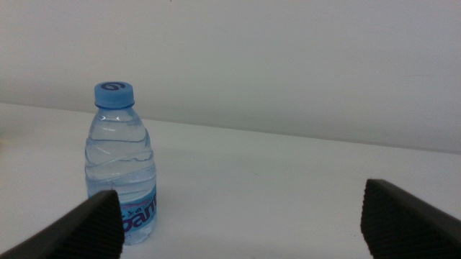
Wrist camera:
Robot, how far are your fingertips from the blue cap (centimeters)? Format: JSON -> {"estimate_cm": 19.0}
Does the bottle lie left or right of the jaws? Format: JSON -> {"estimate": "left"}
What is the projected distance from the fingertips to the bottle along the approach direction (centimeters)? Format: JSON -> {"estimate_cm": 16.1}
